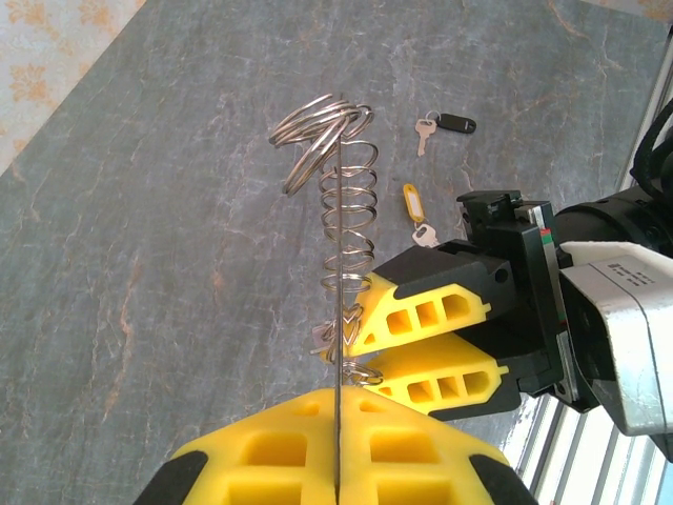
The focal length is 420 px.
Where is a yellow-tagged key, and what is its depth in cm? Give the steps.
Pixel: (414, 209)
Edges: (408, 184), (418, 222)
Size in pixels = √((418 - 408)² + (222 - 184)²) = 39 px
Real size ≈ 4.7 cm
Distance from the camera = focal length · real size / size in pixels = 420 · 4.7 / 39 = 50.6 cm
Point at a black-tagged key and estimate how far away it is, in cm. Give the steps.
Pixel: (464, 125)
Edges: (435, 119), (476, 127)
Size in pixels = √((476 - 435)² + (127 - 119)²) = 42 px
Real size ≈ 5.0 cm
Distance from the camera = focal length · real size / size in pixels = 420 · 5.0 / 42 = 50.0 cm
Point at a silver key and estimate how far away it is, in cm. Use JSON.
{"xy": [426, 126], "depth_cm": 51.4}
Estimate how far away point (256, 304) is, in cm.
45.7
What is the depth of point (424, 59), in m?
0.551
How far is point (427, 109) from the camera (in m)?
0.523
